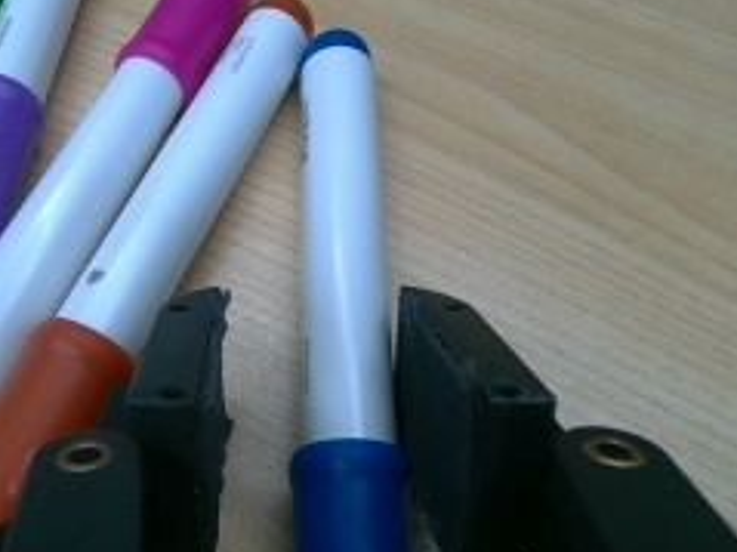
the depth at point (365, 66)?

13.4 cm

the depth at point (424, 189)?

13.7 cm

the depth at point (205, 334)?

7.9 cm

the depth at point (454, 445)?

7.4 cm

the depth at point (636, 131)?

15.4 cm

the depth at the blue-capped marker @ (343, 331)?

9.3 cm

